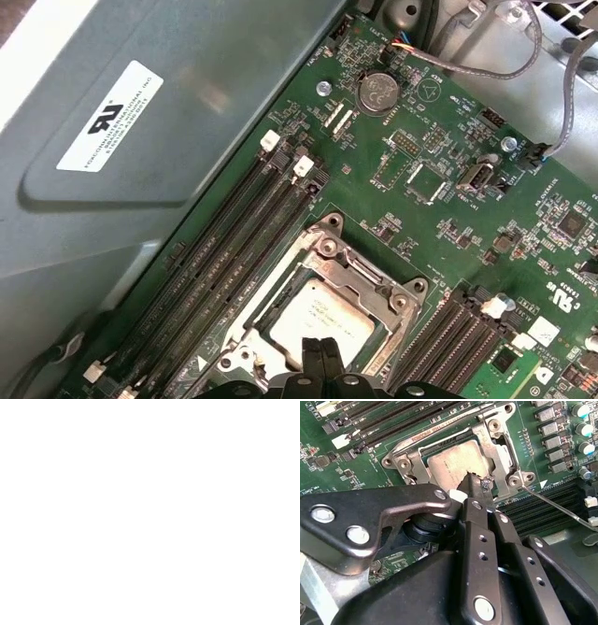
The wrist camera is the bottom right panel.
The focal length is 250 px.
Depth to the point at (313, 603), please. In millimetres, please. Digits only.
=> 70
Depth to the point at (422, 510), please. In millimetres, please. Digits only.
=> 101
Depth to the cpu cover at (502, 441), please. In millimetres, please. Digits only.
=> 173
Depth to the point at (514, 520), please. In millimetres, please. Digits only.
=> 209
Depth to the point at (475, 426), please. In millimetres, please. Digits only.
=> 158
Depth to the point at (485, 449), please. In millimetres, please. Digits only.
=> 166
